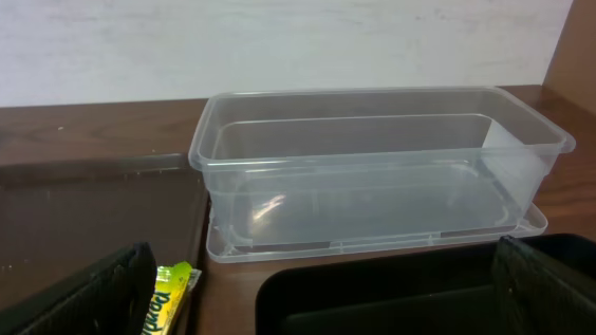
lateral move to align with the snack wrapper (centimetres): left: 11
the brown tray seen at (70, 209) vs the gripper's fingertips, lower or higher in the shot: higher
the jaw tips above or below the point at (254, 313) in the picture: above
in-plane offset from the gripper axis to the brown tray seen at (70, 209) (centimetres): left: 26, down: 14
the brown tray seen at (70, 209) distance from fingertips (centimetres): 36
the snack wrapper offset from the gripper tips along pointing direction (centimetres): 12
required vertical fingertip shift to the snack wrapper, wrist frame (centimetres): down: 12
